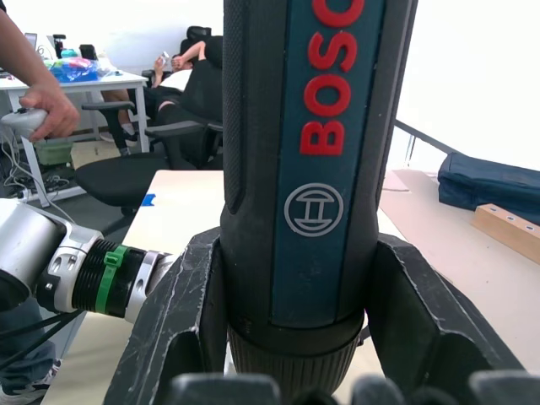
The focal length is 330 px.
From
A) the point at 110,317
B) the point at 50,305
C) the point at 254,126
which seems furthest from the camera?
the point at 110,317

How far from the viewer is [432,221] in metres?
0.530

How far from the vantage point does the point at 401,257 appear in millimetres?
71

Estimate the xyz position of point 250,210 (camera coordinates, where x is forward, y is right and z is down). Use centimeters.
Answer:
(6.7, -0.4, 0.2)

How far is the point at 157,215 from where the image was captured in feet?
1.606

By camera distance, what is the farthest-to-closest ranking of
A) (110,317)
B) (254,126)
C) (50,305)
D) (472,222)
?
(472,222) > (110,317) > (50,305) > (254,126)

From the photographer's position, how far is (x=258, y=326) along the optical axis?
0.077m

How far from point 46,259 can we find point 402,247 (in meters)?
0.267

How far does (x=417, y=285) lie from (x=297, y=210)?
0.089 feet

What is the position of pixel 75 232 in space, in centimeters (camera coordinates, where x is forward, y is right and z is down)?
(26.4, -15.7, 2.6)

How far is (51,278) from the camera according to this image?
0.241 meters

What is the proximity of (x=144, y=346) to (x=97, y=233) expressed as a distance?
0.249 meters

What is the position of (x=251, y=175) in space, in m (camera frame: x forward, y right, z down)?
(0.064, -0.004, -0.005)

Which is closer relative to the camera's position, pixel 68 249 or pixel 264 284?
pixel 264 284

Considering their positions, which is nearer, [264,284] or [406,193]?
[264,284]

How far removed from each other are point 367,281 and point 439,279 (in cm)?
1.8

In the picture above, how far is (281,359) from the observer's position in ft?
0.255

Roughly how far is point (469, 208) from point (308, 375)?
0.595 m

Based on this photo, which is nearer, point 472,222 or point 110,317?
point 110,317

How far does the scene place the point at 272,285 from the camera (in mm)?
72

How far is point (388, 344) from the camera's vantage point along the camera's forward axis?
7.3 centimetres

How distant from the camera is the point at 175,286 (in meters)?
0.064

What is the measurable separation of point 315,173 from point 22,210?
0.902 feet
